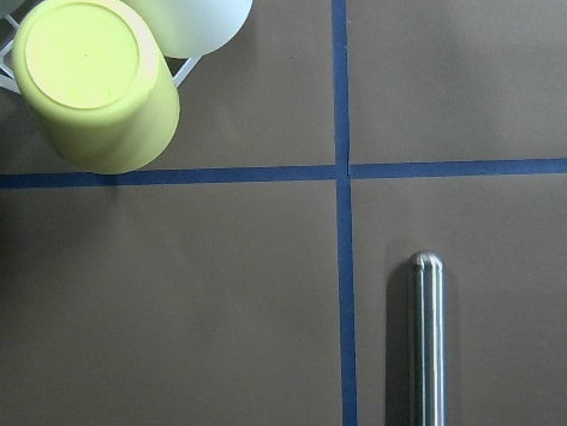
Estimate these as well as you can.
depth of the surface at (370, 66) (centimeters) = 37.1
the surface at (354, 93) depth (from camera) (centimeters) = 37.2
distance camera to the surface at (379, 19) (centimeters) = 37.1
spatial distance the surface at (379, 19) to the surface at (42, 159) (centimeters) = 24.6
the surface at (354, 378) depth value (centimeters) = 37.1
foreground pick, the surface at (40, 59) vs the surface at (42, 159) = surface at (40, 59)
